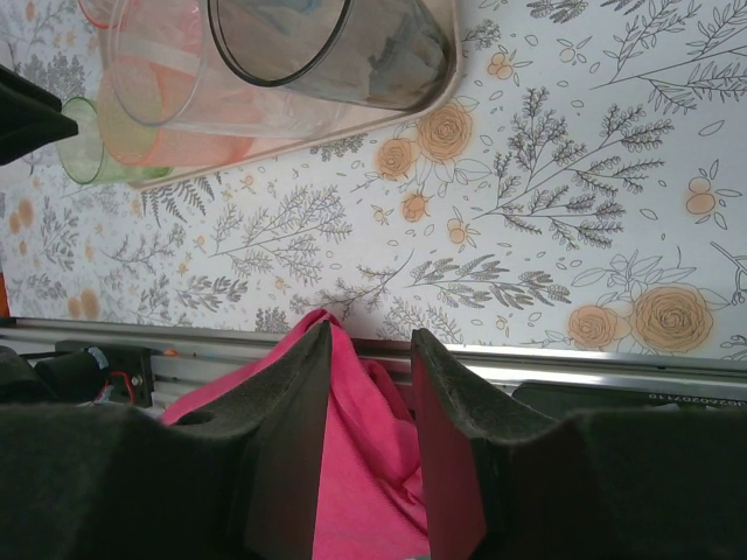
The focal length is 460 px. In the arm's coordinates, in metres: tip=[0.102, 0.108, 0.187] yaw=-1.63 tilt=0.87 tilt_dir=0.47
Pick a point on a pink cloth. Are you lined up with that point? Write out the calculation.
Pink cloth: pixel (350, 467)
Spot straight below the gripper: (516, 273)
Error right in the picture ~ -0.092 m
Error up in the picture ~ -0.136 m
Picture right, in the arm's axes = (cos(yaw), sin(yaw)) = (cos(-1.63), sin(-1.63)) = (-0.059, -0.998)
Picture up, in the arm's axes = (-sin(yaw), cos(yaw)) = (0.998, -0.059)
Move = error right * picture right + error up * picture up = -0.092 * (-0.059, -0.998) + (-0.136) * (0.998, -0.059) = (-0.130, 0.100) m
Target = tip + move = (0.102, 0.108) + (-0.130, 0.100) = (-0.028, 0.208) m
Distance to move = sqrt((-0.130)**2 + 0.100**2) = 0.164 m
Lined up (within 0.02 m)? 0.164 >= 0.02, so no
